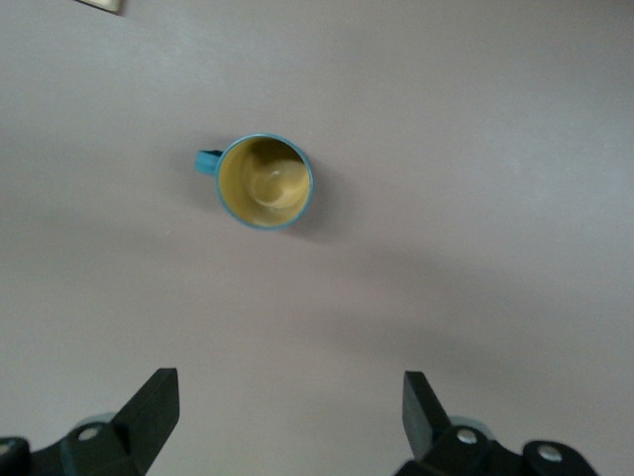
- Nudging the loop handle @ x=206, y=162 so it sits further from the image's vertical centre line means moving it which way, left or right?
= left
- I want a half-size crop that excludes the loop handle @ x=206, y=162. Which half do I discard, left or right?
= left
